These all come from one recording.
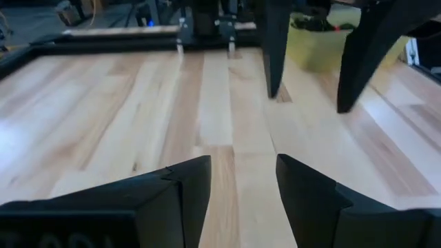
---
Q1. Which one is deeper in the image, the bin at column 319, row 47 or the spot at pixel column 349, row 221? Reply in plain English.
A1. I'd go with the bin at column 319, row 47.

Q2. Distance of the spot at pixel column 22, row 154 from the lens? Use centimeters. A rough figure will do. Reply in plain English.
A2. It's 25 centimetres away.

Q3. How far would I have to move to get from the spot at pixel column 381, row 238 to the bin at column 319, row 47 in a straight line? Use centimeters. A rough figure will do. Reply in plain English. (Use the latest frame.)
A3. Approximately 36 centimetres.

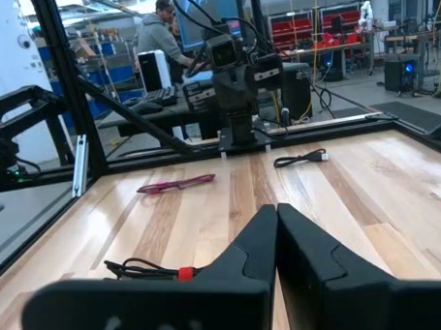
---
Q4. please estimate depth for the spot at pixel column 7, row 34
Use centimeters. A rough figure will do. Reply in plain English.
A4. 291 centimetres from the camera.

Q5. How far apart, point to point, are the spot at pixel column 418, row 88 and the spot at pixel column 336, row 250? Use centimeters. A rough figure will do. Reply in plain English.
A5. approx 499 centimetres

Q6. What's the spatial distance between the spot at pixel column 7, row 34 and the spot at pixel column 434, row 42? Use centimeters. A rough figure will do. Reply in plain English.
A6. roughly 489 centimetres

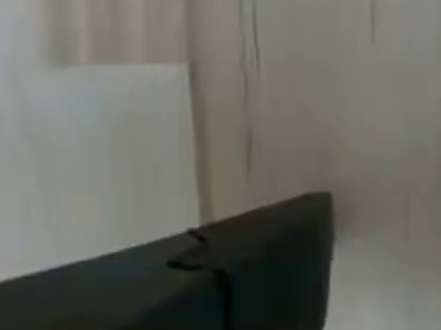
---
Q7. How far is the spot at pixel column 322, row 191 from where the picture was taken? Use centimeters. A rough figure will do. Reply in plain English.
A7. The depth is 11 centimetres.

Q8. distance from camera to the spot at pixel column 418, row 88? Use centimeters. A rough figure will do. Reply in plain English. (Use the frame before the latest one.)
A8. Around 413 centimetres.

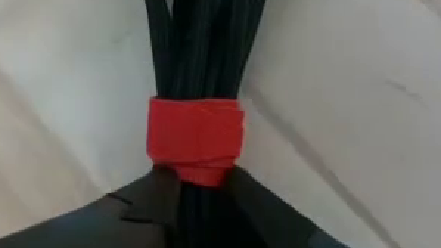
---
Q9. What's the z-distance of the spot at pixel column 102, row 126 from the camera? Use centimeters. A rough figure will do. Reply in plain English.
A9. 12 centimetres, roughly.

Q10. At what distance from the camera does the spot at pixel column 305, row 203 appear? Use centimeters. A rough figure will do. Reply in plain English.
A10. It's roughly 11 centimetres from the lens.

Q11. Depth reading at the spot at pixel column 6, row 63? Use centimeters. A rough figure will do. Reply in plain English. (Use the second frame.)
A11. 296 centimetres from the camera.

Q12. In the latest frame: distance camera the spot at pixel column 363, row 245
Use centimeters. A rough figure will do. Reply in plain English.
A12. I'd estimate 11 centimetres.

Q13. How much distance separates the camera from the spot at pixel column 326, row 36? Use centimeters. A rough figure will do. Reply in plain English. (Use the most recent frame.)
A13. Roughly 11 centimetres from the viewpoint.

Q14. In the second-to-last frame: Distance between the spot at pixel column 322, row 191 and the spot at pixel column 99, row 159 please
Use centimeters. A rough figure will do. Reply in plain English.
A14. 4 centimetres

